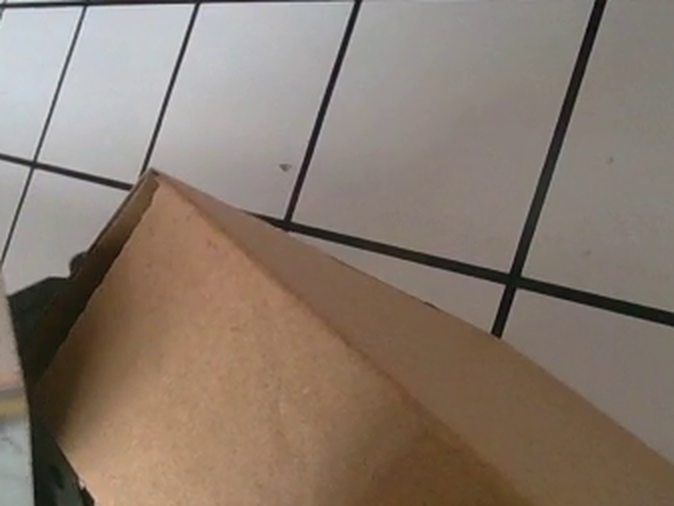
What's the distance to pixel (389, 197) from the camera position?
0.301 m
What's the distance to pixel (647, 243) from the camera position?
0.247 m
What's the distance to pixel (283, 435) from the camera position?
0.110 m
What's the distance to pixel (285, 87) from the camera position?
0.345 m
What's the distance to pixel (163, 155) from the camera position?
0.380 m
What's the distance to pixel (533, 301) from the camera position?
0.261 m
